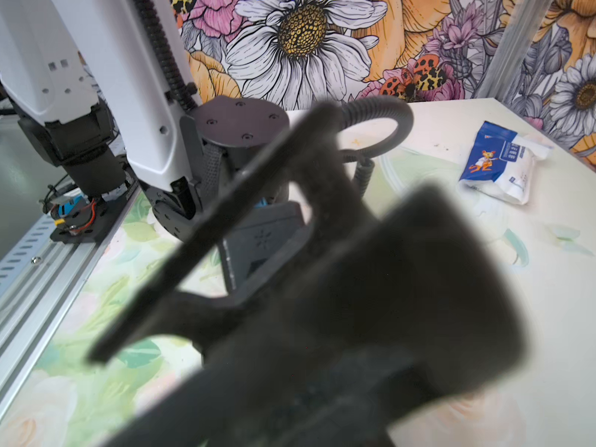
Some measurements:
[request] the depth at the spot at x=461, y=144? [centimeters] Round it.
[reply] It's roughly 45 centimeters from the lens.
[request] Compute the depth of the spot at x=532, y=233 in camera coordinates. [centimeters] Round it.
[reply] Approximately 31 centimeters.
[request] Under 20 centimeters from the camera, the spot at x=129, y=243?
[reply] No.
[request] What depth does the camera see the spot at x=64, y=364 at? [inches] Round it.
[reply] Roughly 9 inches.
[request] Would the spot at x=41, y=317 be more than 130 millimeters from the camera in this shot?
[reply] Yes.
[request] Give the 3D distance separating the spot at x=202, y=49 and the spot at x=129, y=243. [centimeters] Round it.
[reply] Around 41 centimeters.
